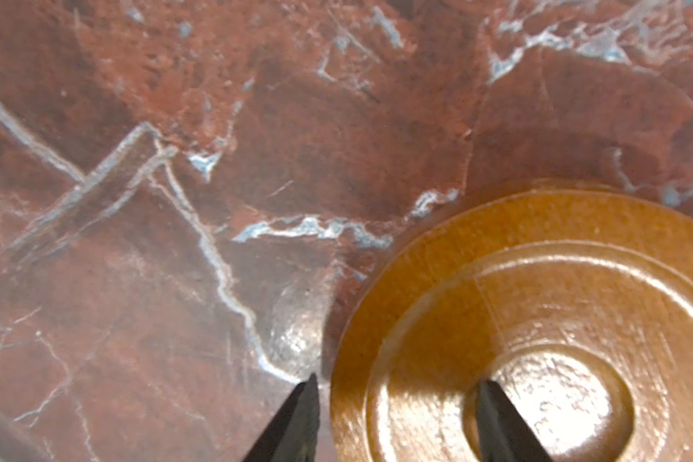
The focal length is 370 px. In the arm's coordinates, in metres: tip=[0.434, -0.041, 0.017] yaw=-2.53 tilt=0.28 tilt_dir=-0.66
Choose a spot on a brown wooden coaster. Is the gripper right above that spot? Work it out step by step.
Brown wooden coaster: pixel (579, 296)
Going straight down, the gripper lands at: (393, 406)
Error right in the image ≈ 0.041 m
Error up in the image ≈ 0.031 m
Image right, in the arm's axes = (cos(yaw), sin(yaw)) = (cos(-2.53), sin(-2.53)) = (-0.819, -0.574)
Image up, in the arm's axes = (-sin(yaw), cos(yaw)) = (0.574, -0.819)
Move = error right × image right + error up × image up = 0.041 × (-0.819, -0.574) + 0.031 × (0.574, -0.819) = (-0.016, -0.049) m
New position = tip + move = (0.434, -0.041) + (-0.016, -0.049) = (0.418, -0.090) m
Distance to move = √((-0.016)² + (-0.049)²) = 0.052 m
Lined up (within 0.02 m)? 0.052 ≥ 0.02, so no
